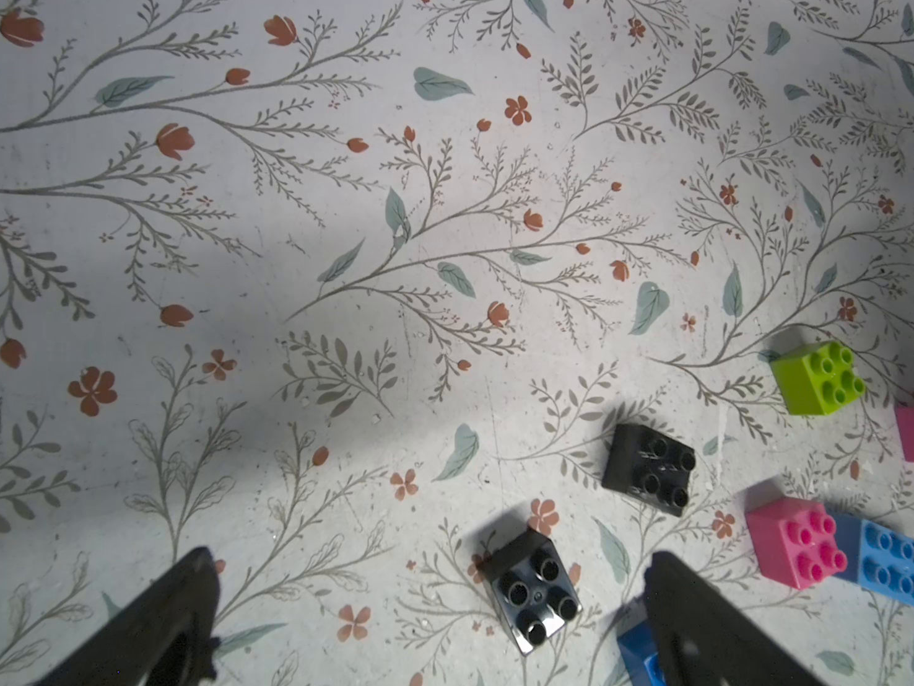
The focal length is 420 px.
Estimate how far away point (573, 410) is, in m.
0.21
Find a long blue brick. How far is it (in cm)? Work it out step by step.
Position in the image: (895, 564)
Edge pixels: (881, 593), (904, 536)
Span in pixels = sqrt((904 - 881)^2 + (593 - 536)^2) = 61 px
Physical span ≈ 3.1 cm
Distance from the camera = focal length * physical span / span in pixels = 420 * 3.1 / 61 = 21.3 cm
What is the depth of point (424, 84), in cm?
22.1
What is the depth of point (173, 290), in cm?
17.6
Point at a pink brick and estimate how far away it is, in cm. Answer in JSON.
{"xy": [791, 526], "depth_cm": 21.0}
